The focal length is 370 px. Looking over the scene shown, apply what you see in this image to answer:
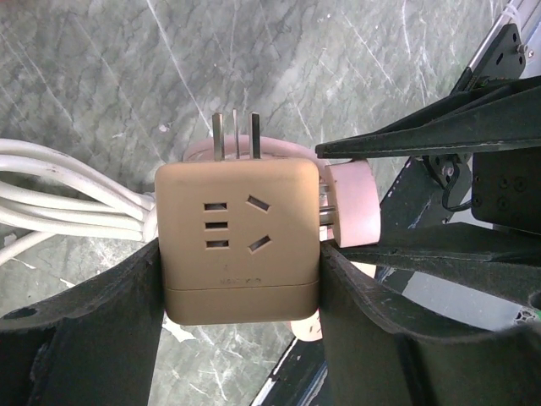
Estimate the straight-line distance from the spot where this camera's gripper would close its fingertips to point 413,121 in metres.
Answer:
0.091

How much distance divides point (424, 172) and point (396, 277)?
0.123 m

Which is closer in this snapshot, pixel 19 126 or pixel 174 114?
pixel 19 126

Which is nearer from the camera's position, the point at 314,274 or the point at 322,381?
the point at 314,274

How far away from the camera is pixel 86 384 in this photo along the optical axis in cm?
7.5

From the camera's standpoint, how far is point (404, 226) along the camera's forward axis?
41.2cm

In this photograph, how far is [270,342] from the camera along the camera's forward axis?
13.43 inches

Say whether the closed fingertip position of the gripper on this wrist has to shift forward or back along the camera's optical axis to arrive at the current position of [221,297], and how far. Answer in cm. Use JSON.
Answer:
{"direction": "back", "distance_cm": 2.4}

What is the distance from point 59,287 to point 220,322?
0.497ft

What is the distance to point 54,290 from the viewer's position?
22.3 centimetres

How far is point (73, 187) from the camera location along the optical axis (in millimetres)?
200

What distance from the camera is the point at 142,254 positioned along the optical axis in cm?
12.3

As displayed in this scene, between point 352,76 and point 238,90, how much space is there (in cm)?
11.4

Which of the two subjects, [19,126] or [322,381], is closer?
[19,126]

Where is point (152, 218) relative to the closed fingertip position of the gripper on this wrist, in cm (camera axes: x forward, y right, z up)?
(7.7, -6.3, 0.9)

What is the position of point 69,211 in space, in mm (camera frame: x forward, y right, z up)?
(208, -117, -5)

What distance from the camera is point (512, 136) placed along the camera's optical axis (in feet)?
0.381

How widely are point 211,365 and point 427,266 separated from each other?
0.235 meters

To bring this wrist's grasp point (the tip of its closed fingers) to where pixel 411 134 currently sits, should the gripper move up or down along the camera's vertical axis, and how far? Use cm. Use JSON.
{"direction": "up", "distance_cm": 4.3}

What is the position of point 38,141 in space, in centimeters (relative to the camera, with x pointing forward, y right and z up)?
(20.0, -13.0, 3.4)

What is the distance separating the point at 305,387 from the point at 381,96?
0.997ft

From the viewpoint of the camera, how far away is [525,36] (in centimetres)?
45.8

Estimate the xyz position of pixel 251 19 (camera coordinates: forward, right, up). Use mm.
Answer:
(254, -13, 128)

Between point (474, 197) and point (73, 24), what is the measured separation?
0.228 meters

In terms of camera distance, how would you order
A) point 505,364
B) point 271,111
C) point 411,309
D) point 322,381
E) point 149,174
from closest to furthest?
point 505,364
point 411,309
point 149,174
point 271,111
point 322,381

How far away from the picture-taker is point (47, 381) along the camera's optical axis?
61mm

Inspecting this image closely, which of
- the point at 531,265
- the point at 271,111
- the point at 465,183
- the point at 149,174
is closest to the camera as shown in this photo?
the point at 531,265
